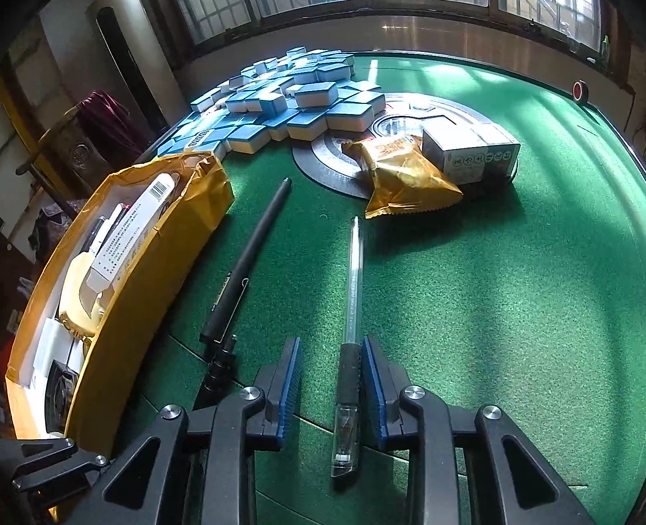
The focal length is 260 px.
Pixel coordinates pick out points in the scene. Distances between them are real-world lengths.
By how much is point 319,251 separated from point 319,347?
63mm

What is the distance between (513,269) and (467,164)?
0.082 metres

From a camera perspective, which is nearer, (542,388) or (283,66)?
(542,388)

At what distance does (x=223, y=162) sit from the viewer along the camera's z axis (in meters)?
0.270

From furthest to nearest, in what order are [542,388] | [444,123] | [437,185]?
[444,123], [437,185], [542,388]

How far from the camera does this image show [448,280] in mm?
139

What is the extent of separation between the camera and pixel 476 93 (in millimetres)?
286

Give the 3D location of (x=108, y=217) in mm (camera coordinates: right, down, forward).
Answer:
(-277, -63, 254)

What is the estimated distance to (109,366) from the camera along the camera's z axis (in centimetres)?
10.8

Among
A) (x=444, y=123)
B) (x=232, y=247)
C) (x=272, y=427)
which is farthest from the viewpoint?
(x=444, y=123)

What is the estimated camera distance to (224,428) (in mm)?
59

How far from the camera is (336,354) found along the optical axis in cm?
12.9

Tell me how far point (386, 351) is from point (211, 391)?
0.095 metres

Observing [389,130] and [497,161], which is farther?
[389,130]

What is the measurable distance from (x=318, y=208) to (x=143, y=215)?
138 mm

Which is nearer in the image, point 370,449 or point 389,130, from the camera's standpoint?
point 370,449

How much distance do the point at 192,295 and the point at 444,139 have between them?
0.210 metres

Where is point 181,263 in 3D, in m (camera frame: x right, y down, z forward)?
(-0.095, -0.001, 0.160)

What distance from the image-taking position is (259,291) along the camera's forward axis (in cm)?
16.0

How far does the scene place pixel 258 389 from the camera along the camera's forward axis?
7.8cm

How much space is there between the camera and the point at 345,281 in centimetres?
15.3

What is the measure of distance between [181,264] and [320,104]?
0.715 feet

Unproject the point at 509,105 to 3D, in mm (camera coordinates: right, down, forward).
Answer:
(264, -231, 258)
